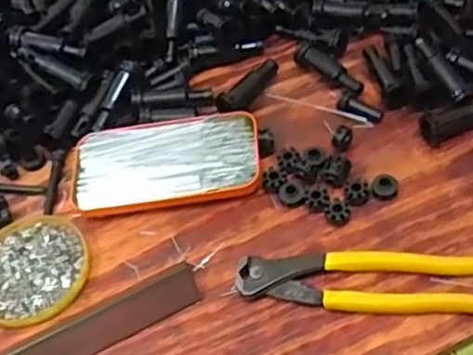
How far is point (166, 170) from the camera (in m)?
0.510
